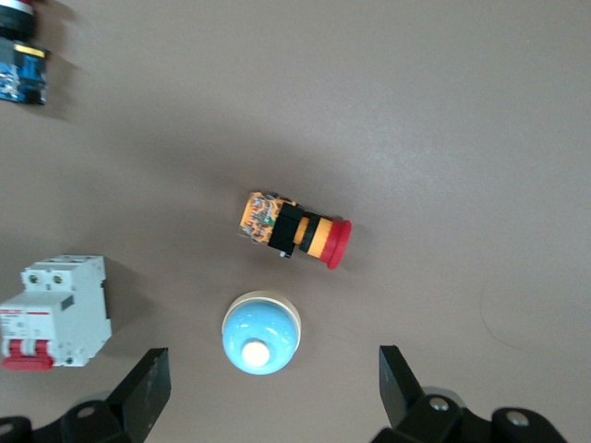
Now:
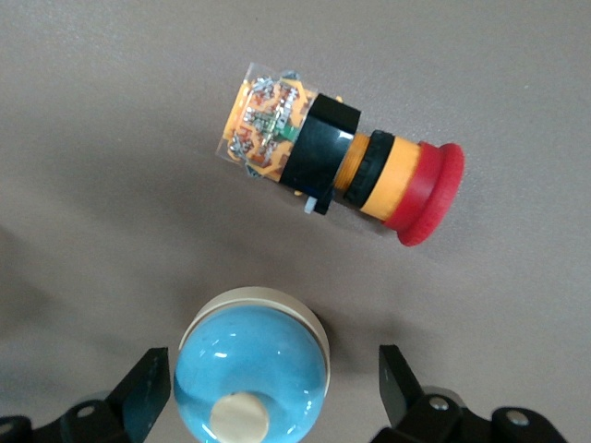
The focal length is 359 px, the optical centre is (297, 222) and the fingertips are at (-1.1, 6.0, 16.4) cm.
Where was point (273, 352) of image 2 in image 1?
[271, 323]
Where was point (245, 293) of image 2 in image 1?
[255, 295]
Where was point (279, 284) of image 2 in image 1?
[272, 289]
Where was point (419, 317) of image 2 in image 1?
[343, 302]
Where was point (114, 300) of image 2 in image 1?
[187, 301]
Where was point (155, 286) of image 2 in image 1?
[208, 293]
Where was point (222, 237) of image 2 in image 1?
[241, 268]
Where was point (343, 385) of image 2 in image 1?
[310, 340]
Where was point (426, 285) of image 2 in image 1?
[343, 286]
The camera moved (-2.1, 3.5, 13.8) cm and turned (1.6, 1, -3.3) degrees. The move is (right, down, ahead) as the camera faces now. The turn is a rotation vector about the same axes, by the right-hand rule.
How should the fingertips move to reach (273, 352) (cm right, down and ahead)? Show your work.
Same point in image 1: (271, 323)
Lens distortion: small, but there's too little parallax to triangulate reliably
Estimated depth ~ 12.4 cm
Right of the camera = (x - centre x) * depth / focal length = (273 - 297) * 12.4 / 359 = -0.8 cm
Down from the camera = (y - centre y) * depth / focal length = (352 - 222) * 12.4 / 359 = 4.5 cm
From the fingertips = (right, down, depth) - fingertips = (-0.8, 4.5, 12.4) - (-1.1, 6.0, 16.4) = (0.3, -1.5, -4.0) cm
Would closing now pinch that exact spot? no
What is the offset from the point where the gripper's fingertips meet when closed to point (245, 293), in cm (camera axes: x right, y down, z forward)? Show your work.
Same point in image 1: (255, 295)
Lens distortion: small
Without the rotation = (255, 295) rotated by (-1.6, -1, 3.3) degrees = (244, 303)
Disparity in y = 303 - 293 = 10 px
Pixels from centre = 303 - 222 = 81 px
Depth = (focal length * move down - pixels from centre * move ahead) / disparity = (359 * 3.5 - 81 * 13.8) / 10 = (1256.5 - 1117.8) / 10 = 138.7 / 10 = 13.9 cm
Right of the camera = (x - centre x) * depth / focal length = (245 - 297) * 13.9 / 359 = -2.0 cm
Down from the camera = (y - centre y) * depth / focal length = (293 - 222) * 13.9 / 359 = 2.7 cm
From the fingertips = (right, down, depth) - fingertips = (-2.0, 2.7, 13.9) - (-1.1, 6.0, 16.4) = (-0.9, -3.3, -2.5) cm
Would closing now pinch that exact spot? no
